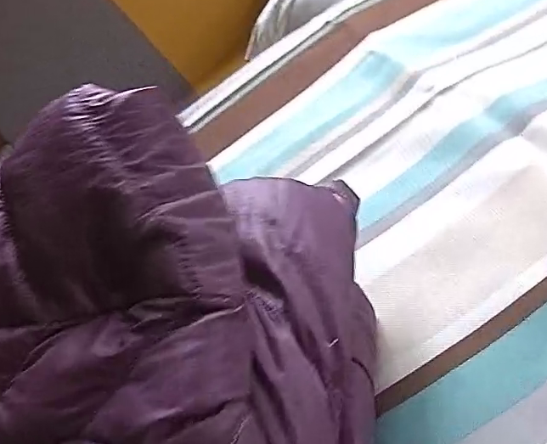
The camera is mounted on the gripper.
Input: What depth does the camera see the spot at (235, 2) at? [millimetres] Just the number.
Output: 997
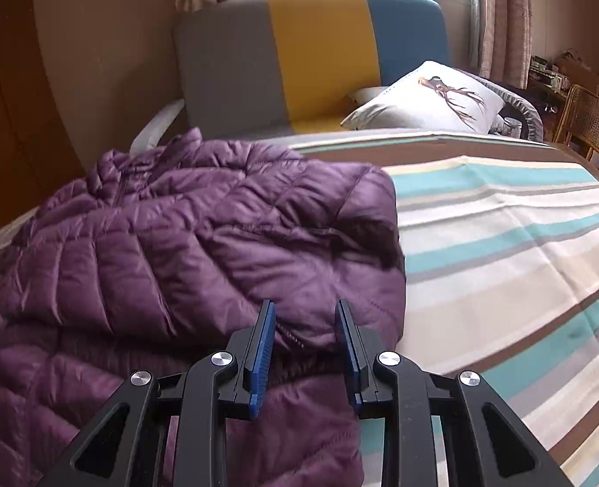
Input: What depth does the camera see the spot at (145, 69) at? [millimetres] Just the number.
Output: 951
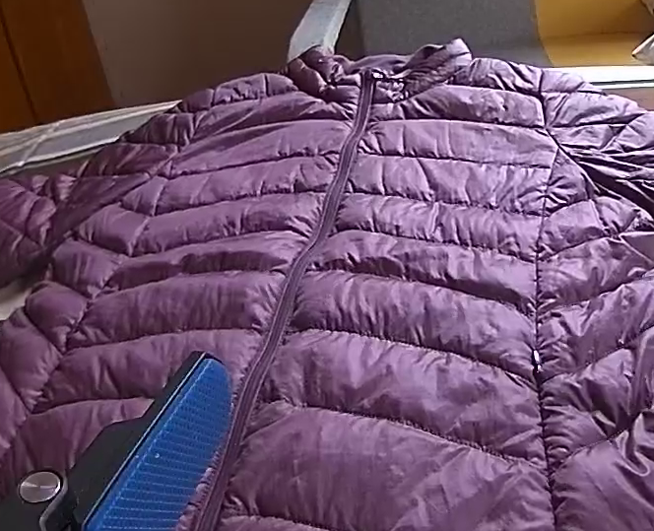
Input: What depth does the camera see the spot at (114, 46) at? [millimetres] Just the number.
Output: 1761
